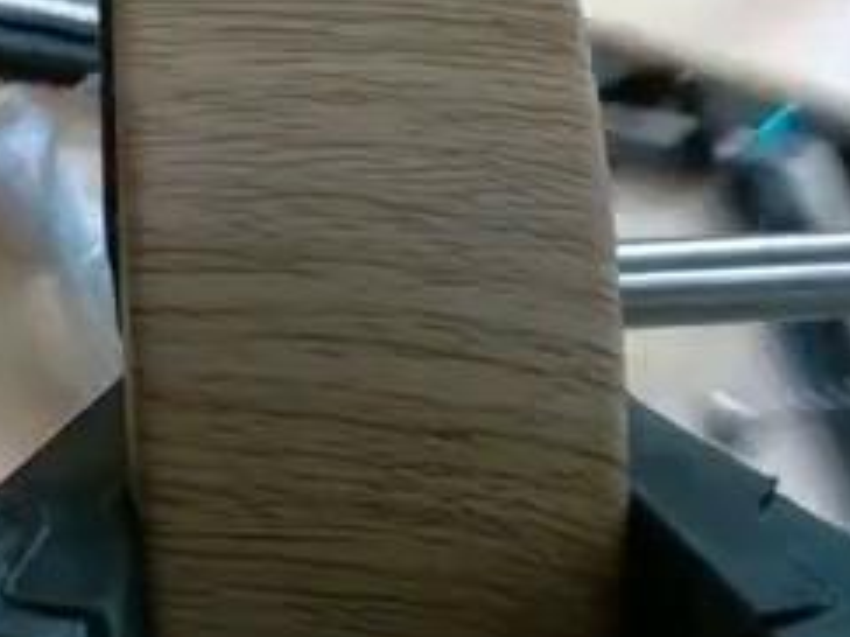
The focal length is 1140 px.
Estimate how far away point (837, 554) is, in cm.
6.5
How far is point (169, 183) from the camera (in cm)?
7.8
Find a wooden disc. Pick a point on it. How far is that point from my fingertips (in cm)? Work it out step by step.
Where the fingertips would meet: pixel (367, 408), depth ≈ 11.0 cm
Wooden disc: pixel (362, 159), depth ≈ 8.0 cm
Ahead = object depth − fingertip depth = 8.0 − 11.0 = -3.0 cm
Right of the fingertips ≈ -0.3 cm
Down from the fingertips ≈ -2.3 cm
Distance = √(ahead² + right² + down²) = √((-3.0)² + (-0.3)² + (-2.3)²) = 3.8 cm
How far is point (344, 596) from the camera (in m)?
0.073
